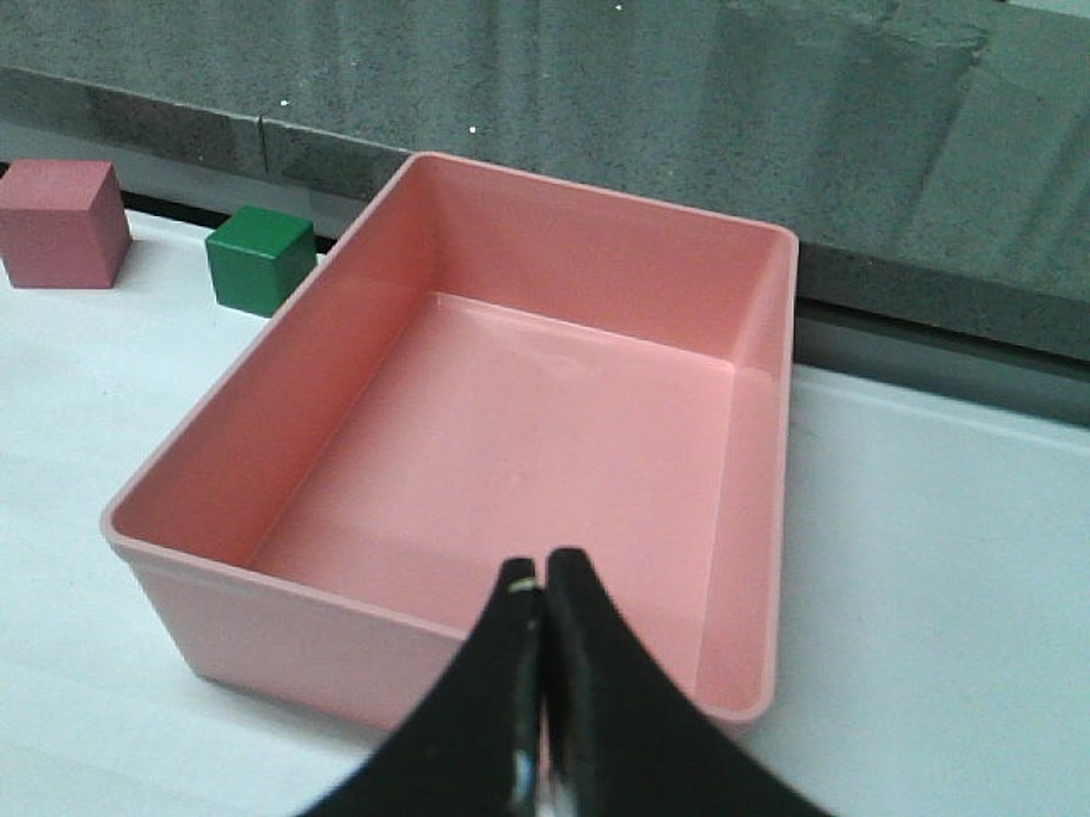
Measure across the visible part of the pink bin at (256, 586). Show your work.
Real span ≈ 25.1 cm
Edge pixels: (175, 430), (784, 462)
Span in the image = sqrt((784 - 175)^2 + (462 - 430)^2) = 610 px
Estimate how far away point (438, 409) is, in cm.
49.7
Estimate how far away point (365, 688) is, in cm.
32.5
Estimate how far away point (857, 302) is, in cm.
52.6
